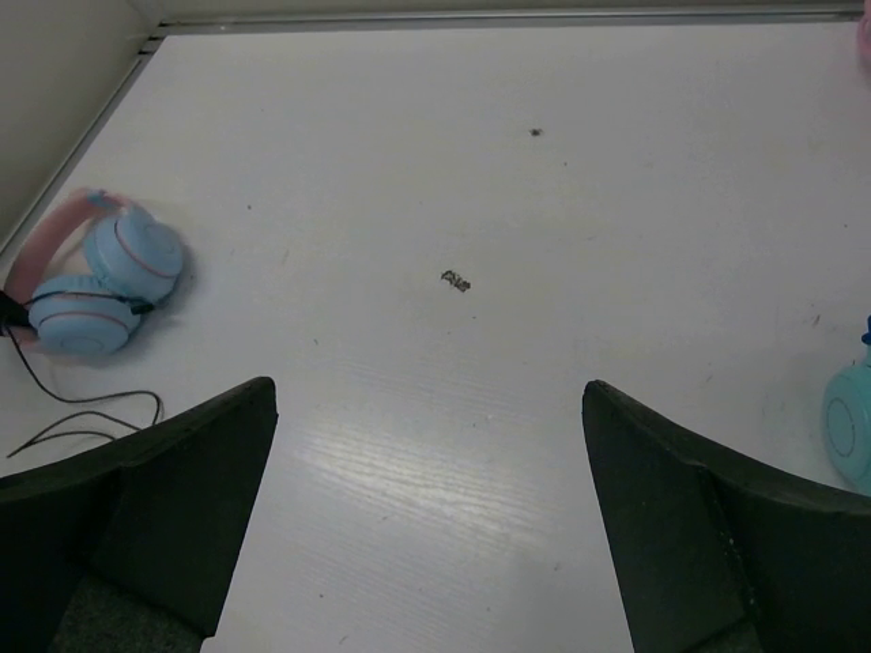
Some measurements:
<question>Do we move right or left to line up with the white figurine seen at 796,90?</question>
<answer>I don't see a white figurine.</answer>
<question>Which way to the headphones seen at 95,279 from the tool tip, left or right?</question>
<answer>left</answer>
